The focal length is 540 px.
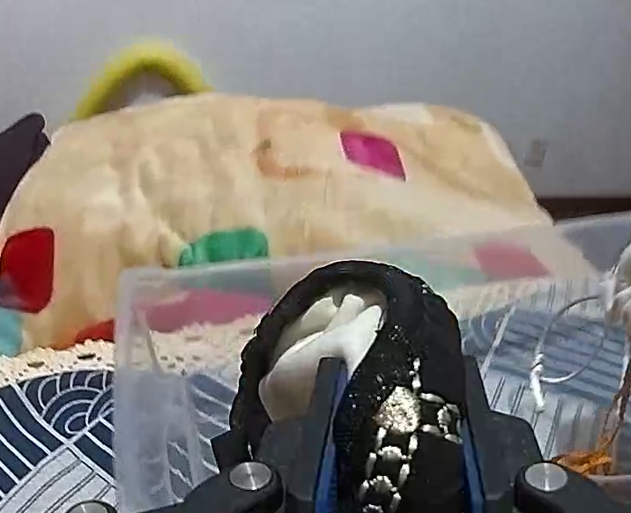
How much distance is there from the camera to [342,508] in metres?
0.09

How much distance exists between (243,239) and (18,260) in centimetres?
24.5

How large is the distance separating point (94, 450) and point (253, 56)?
131.8 centimetres

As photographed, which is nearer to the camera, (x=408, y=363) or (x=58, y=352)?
(x=408, y=363)

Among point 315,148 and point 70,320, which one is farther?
point 315,148

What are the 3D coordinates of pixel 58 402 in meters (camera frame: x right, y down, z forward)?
(-0.129, 0.071, 0.241)

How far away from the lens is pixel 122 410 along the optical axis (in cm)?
14.8

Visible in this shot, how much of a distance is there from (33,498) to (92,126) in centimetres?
60.4

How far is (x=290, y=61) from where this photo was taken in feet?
4.64

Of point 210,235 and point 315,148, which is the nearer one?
point 210,235

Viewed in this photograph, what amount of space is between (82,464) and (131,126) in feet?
1.80

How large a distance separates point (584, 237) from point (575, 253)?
0.01 metres

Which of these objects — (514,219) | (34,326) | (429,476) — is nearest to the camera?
(429,476)

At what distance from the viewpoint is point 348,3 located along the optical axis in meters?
1.35

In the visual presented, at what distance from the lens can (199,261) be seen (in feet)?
1.75

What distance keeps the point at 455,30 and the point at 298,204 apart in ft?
3.75

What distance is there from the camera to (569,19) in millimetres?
1496

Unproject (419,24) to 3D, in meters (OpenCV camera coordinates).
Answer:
(0.282, -0.661, 1.424)

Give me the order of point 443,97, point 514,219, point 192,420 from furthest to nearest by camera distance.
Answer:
point 443,97
point 514,219
point 192,420

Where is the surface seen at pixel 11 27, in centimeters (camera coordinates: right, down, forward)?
(-82.1, -57.6, 117.2)

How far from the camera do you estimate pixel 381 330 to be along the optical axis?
0.11m

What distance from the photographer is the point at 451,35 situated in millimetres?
1464

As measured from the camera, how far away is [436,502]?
0.08 m
